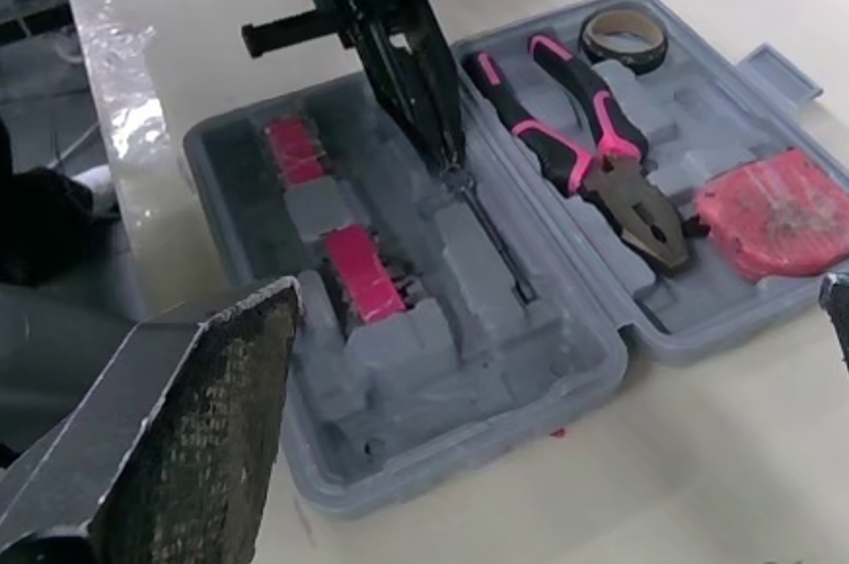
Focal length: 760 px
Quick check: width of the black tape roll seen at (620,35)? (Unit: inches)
About 1.7 in across.
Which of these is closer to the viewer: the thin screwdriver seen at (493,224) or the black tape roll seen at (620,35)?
The thin screwdriver is the nearer one.
